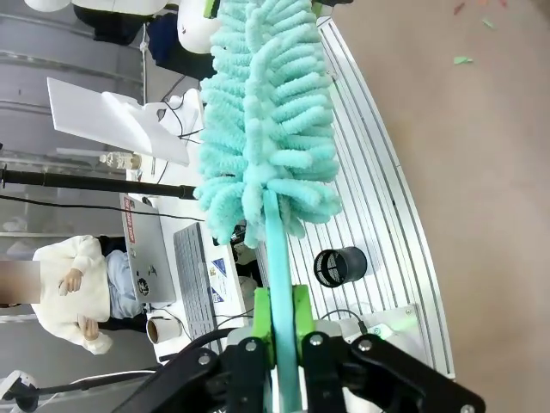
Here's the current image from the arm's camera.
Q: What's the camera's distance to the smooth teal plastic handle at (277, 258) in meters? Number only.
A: 0.150
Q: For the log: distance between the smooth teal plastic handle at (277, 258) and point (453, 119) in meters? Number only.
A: 0.438
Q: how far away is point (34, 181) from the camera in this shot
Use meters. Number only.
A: 0.312
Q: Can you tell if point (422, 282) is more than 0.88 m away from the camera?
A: No
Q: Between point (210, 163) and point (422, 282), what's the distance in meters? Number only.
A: 0.555
